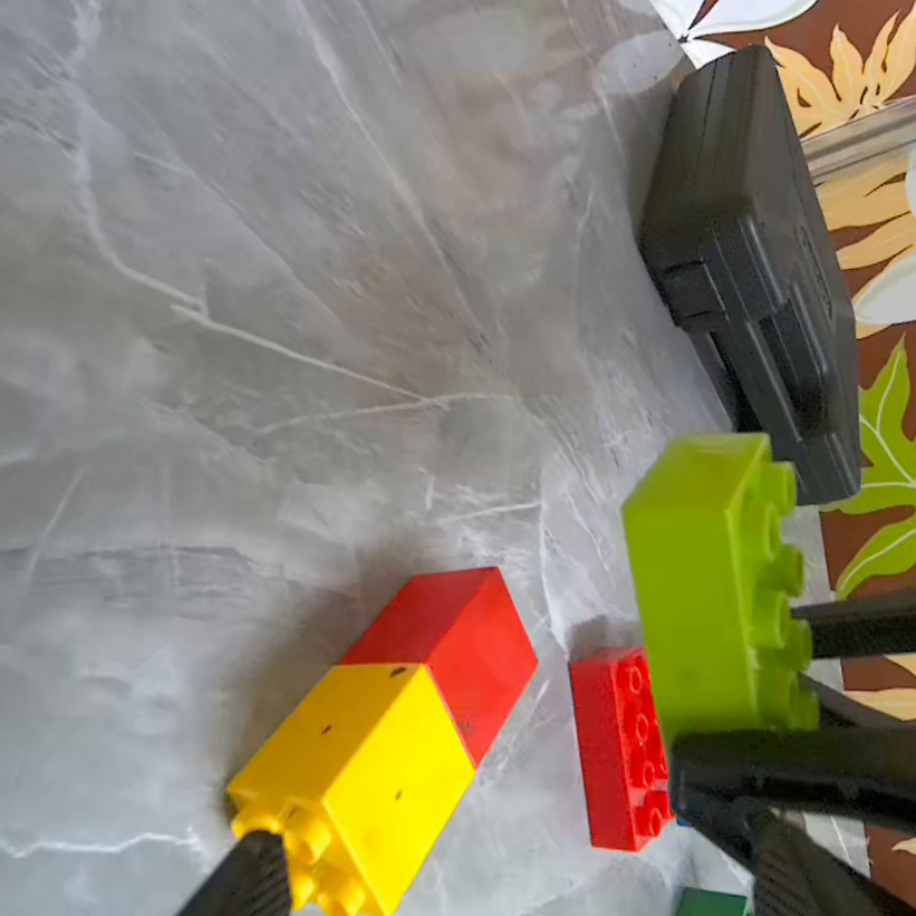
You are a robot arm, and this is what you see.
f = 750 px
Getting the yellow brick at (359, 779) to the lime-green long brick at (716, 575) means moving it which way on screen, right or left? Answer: right
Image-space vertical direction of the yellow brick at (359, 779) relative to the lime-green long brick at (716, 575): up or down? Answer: down
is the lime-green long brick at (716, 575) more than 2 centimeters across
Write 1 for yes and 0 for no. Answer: 1
